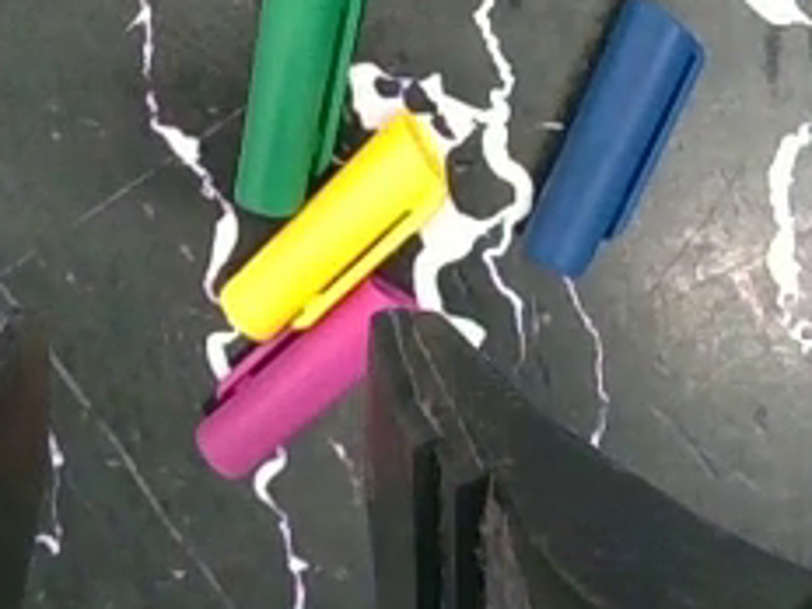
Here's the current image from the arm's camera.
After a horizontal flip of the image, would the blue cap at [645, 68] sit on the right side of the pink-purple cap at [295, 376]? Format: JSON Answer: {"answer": "no"}
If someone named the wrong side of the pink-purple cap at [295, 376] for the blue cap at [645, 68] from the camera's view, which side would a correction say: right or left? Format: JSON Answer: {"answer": "right"}
